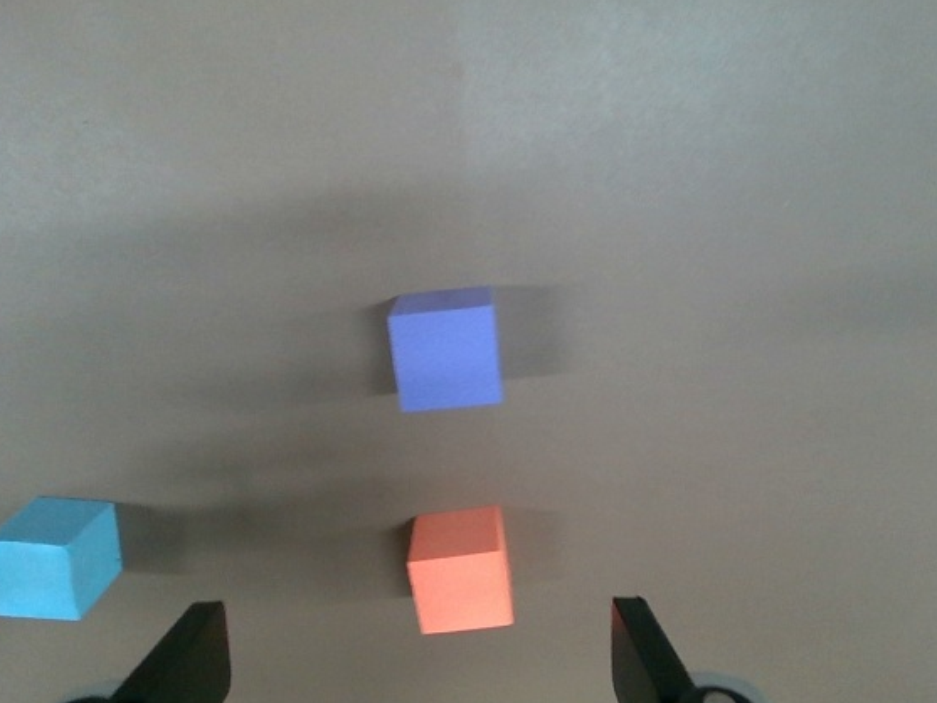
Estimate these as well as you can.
Grasp planning: width of the orange block at <456, 559>?
Answer:
6.6 centimetres
